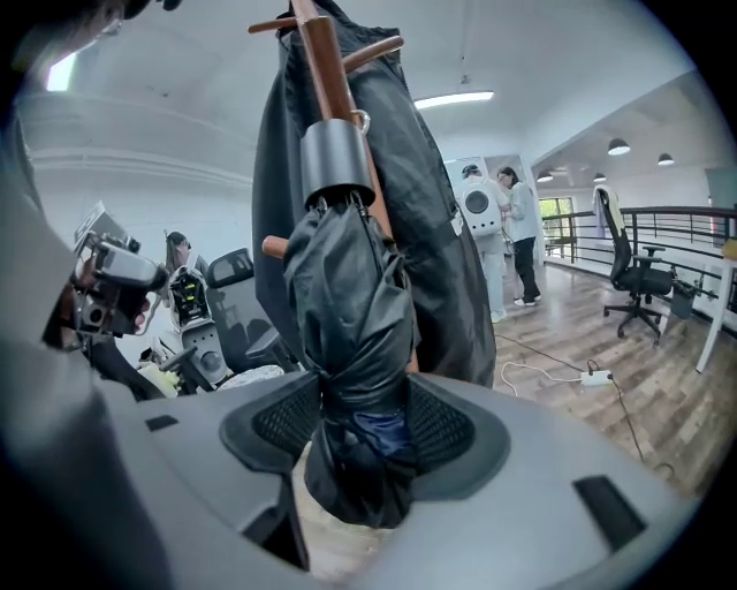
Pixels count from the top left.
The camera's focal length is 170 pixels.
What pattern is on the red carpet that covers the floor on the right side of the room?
The floor there is not covered by a red carpet; it has wood-look planks.
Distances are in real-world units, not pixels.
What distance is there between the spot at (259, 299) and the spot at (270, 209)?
about 148 mm
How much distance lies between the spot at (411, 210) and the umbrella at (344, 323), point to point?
about 107 mm
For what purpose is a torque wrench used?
A torque wrench is used to tighten a bolt or nut to a specified torque.
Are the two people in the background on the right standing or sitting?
They are both standing.
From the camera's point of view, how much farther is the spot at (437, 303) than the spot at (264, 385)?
about 88 mm
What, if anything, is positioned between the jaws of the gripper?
A dark, gathered fabric item that appears to be an umbrella is between the jaws.
